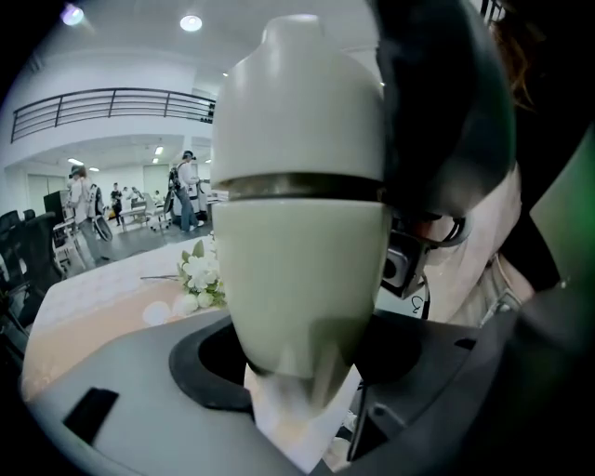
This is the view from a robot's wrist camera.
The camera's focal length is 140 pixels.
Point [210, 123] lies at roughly 318.8 centimetres from the camera.
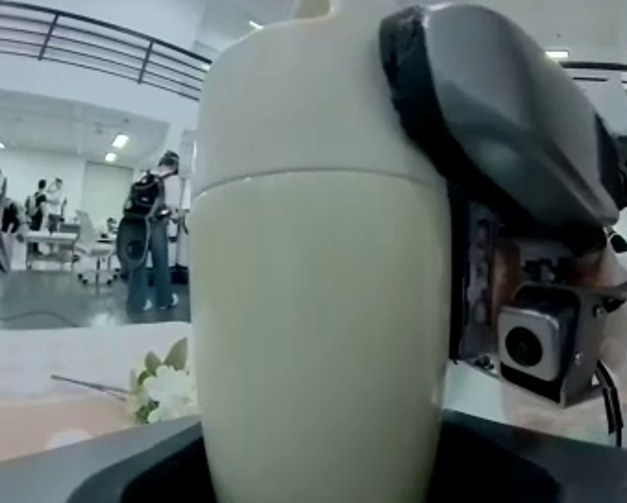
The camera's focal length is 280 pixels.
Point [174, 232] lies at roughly 368.2 centimetres from the camera.
